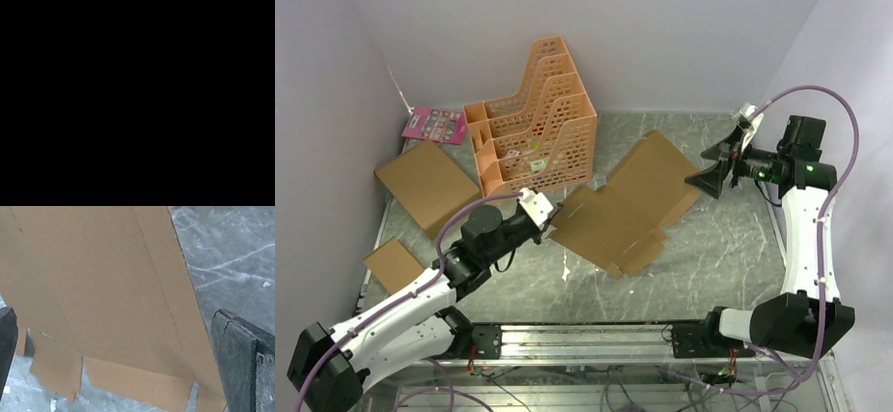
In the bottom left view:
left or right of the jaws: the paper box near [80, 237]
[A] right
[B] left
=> [B]
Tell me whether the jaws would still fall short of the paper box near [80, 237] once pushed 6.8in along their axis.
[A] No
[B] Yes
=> [A]
